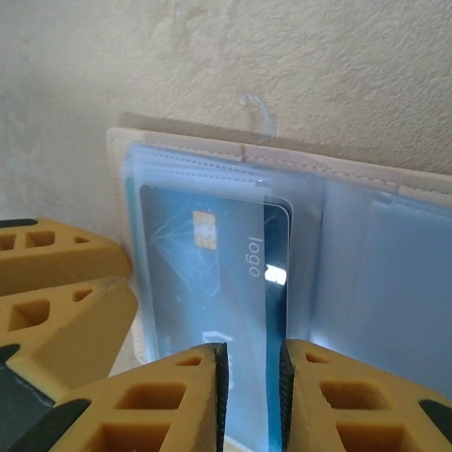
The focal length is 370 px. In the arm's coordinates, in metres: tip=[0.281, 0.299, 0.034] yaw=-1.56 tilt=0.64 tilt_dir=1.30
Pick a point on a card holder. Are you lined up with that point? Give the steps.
Card holder: at (377, 282)
Spot straight below the gripper: (283, 332)
Offset right in the picture ≈ 0.022 m
Offset up in the picture ≈ 0.018 m
Picture right, in the arm's axes = (cos(yaw), sin(yaw)) = (cos(-1.56), sin(-1.56)) = (0.011, -1.000)
Picture up, in the arm's axes = (-sin(yaw), cos(yaw)) = (1.000, 0.011)
Move = offset right · picture right + offset up · picture up = 0.022 · (0.011, -1.000) + 0.018 · (1.000, 0.011) = (0.018, -0.022) m
Goal = tip + move = (0.281, 0.299) + (0.018, -0.022) = (0.299, 0.277) m
Length of the move = √(0.018² + (-0.022)²) = 0.028 m
Lined up (within 0.02 m)? 0.028 ≥ 0.02, so no
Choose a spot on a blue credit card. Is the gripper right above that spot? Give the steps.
Blue credit card: at (207, 273)
Spot straight below the gripper: (283, 332)
Offset right in the picture ≈ -0.026 m
Offset up in the picture ≈ 0.011 m
Picture right, in the arm's axes = (cos(yaw), sin(yaw)) = (cos(-1.56), sin(-1.56)) = (0.011, -1.000)
Picture up, in the arm's axes = (-sin(yaw), cos(yaw)) = (1.000, 0.011)
Move = offset right · picture right + offset up · picture up = -0.026 · (0.011, -1.000) + 0.011 · (1.000, 0.011) = (0.011, 0.026) m
Goal = tip + move = (0.281, 0.299) + (0.011, 0.026) = (0.292, 0.325) m
Length of the move = √(0.011² + 0.026²) = 0.028 m
Lined up (within 0.02 m)? 0.028 ≥ 0.02, so no
